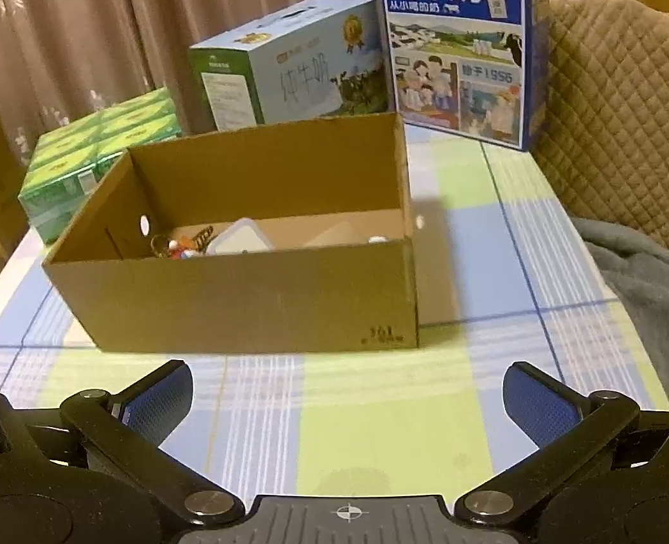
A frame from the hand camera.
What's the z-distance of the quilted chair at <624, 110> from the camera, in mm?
669 millimetres
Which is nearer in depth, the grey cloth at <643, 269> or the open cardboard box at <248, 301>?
the open cardboard box
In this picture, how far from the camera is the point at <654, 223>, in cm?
78.2 centimetres
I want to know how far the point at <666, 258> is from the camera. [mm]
733 millimetres
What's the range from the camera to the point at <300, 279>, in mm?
362 millimetres
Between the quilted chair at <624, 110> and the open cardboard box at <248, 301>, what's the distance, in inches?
27.4 inches
